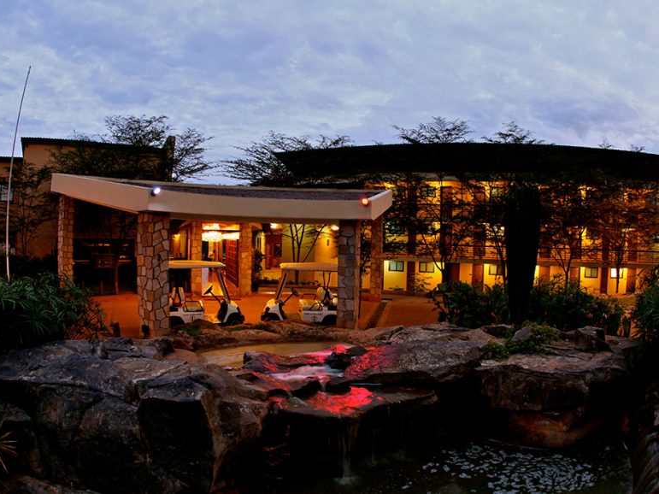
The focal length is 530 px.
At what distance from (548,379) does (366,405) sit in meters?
2.67

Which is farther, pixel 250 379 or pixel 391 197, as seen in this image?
pixel 391 197

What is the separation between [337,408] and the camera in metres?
7.02

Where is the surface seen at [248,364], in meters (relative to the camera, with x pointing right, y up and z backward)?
(-1.39, -2.01, -9.03)

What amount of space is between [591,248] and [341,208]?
575 inches

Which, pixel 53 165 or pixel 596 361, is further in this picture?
pixel 53 165

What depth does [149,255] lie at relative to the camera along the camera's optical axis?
12.5m

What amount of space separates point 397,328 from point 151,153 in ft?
52.9

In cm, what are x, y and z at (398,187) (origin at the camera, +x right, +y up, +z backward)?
(289, 248, -2198)

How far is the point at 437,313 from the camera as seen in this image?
1676cm

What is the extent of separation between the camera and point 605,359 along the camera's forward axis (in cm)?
817

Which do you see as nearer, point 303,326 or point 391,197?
point 303,326

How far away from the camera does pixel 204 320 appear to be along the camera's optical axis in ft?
44.7

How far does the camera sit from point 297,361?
31.4 feet

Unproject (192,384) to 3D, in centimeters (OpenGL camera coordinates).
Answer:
(-158, -159, -610)

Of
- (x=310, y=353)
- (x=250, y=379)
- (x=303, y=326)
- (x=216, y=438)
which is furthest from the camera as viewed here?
(x=303, y=326)

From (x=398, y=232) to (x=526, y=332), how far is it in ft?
45.8

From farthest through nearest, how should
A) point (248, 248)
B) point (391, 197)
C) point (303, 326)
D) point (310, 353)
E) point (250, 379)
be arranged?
1. point (248, 248)
2. point (391, 197)
3. point (303, 326)
4. point (310, 353)
5. point (250, 379)

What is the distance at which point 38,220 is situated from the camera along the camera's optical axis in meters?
21.9

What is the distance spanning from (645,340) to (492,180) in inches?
535

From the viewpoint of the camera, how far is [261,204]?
12.8 m

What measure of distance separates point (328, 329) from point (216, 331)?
2.71m

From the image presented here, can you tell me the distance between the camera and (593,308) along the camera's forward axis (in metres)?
11.9
